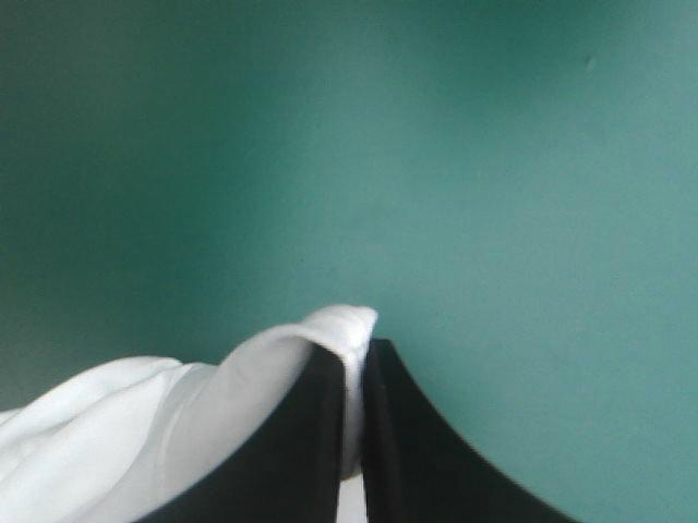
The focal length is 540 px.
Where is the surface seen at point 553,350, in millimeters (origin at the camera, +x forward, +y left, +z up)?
(251, -95, -53)

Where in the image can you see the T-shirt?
(262, 381)

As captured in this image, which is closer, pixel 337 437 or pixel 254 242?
pixel 337 437

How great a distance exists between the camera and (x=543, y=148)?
0.271 m

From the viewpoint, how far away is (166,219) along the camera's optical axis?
0.892 feet

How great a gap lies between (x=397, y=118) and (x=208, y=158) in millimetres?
99

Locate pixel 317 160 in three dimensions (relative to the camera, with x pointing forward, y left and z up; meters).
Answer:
(0.275, 0.015, 0.039)

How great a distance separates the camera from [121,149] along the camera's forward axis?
0.281 metres

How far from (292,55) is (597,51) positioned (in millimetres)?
158

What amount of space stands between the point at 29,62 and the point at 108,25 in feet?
0.152

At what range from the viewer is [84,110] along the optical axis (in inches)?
11.25

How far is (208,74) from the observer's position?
0.287 metres

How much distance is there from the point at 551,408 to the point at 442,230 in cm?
9.5

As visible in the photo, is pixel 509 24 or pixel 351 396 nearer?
pixel 351 396

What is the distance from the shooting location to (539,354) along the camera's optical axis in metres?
0.250

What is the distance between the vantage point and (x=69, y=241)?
27.1 cm

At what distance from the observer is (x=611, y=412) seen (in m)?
0.244

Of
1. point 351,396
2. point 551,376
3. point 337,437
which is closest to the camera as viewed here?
point 337,437
